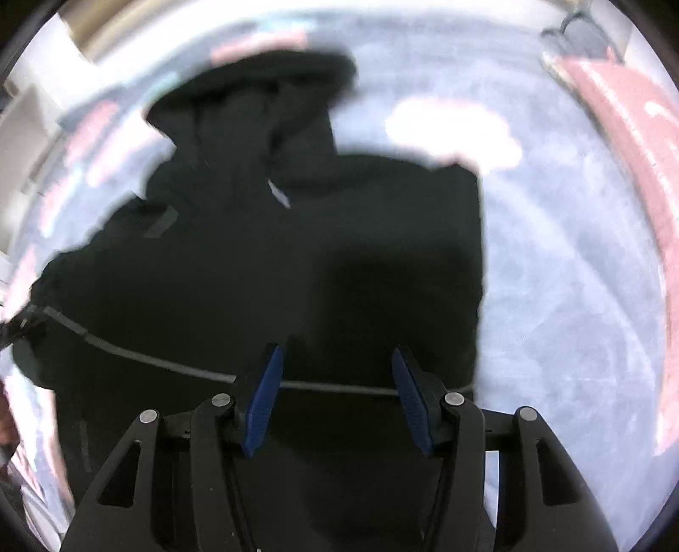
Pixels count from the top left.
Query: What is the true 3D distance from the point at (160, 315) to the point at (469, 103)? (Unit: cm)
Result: 43.4
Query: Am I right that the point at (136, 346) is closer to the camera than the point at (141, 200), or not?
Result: yes
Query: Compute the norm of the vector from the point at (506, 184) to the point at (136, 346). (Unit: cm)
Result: 40.2
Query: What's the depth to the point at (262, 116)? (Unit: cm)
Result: 24.5
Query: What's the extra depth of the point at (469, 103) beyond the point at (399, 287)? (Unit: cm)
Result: 8.1
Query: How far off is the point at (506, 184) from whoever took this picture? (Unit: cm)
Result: 21.4
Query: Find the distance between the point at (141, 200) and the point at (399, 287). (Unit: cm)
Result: 31.1
